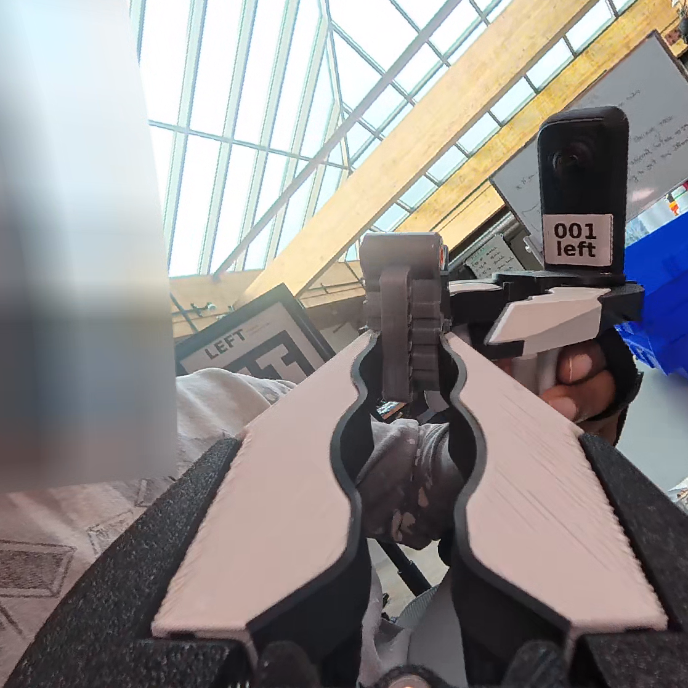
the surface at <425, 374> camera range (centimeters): 14.6
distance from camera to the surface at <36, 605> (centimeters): 25.9
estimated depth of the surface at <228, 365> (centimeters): 86.8
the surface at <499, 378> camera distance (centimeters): 10.8
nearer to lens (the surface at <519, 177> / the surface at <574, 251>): surface at <574, 251>
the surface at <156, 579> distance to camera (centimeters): 7.0
